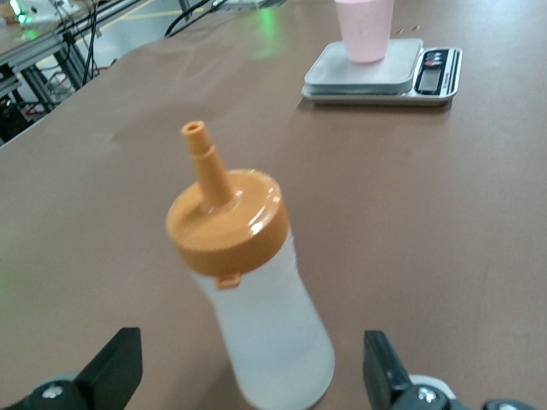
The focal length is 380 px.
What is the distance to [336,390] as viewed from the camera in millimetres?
260

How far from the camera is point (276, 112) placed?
1.816 feet

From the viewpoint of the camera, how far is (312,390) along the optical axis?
0.816 feet

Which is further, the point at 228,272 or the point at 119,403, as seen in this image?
the point at 228,272

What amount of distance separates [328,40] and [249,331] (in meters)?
0.657

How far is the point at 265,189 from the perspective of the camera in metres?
0.169

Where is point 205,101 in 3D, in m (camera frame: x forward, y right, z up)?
(0.626, -0.111, 0.169)

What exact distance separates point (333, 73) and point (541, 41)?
32.2cm

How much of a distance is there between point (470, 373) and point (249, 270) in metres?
0.181

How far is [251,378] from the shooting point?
23.5 cm

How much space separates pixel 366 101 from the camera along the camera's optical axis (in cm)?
50.6

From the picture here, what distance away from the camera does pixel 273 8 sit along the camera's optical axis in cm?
95.4

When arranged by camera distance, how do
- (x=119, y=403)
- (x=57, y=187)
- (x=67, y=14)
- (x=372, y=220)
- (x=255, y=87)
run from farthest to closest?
1. (x=67, y=14)
2. (x=255, y=87)
3. (x=57, y=187)
4. (x=372, y=220)
5. (x=119, y=403)

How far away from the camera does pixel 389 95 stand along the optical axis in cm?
48.3

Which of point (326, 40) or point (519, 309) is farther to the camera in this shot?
point (326, 40)

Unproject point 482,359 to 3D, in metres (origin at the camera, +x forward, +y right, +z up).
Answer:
(0.251, 0.138, -0.103)

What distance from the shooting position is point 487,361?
0.819 ft

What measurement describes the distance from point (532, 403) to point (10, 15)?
1.947 m

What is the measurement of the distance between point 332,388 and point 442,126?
330mm

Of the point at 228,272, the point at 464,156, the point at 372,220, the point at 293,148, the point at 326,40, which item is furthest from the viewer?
the point at 326,40

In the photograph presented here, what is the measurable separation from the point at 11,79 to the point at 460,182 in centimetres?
145.1

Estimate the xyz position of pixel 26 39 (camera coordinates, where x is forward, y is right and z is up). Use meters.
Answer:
(1.304, -0.843, 0.567)

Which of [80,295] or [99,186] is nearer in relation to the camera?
[80,295]
